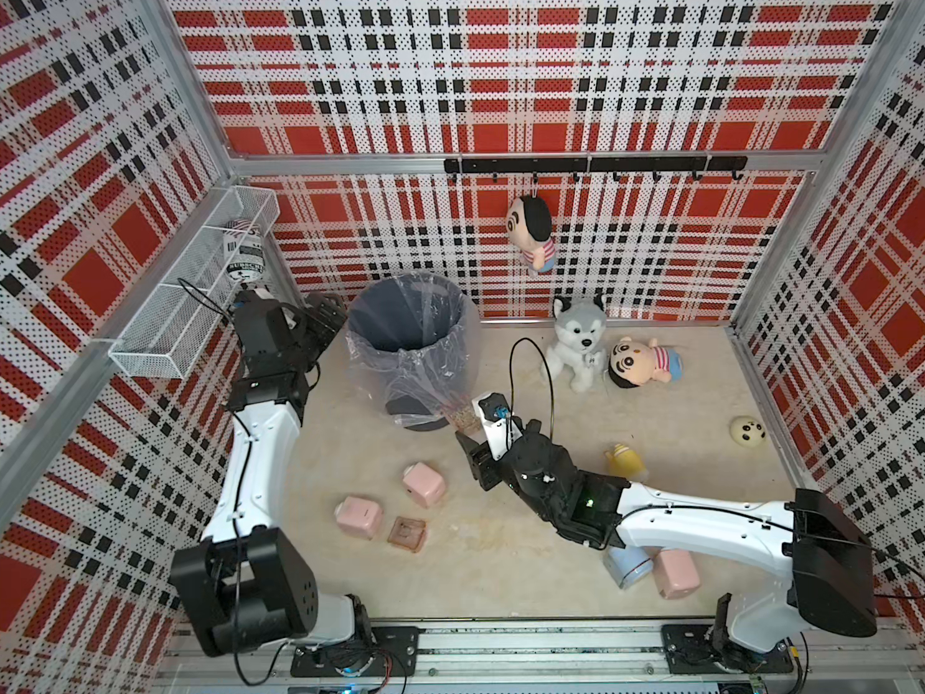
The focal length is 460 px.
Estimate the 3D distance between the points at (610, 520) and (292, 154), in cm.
89.9
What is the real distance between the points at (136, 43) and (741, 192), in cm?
112.8
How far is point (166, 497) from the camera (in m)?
0.762
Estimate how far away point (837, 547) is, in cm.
46.9
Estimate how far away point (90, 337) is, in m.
0.624
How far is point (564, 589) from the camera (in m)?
0.807
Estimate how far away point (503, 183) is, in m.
0.969
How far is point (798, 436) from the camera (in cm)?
103.6
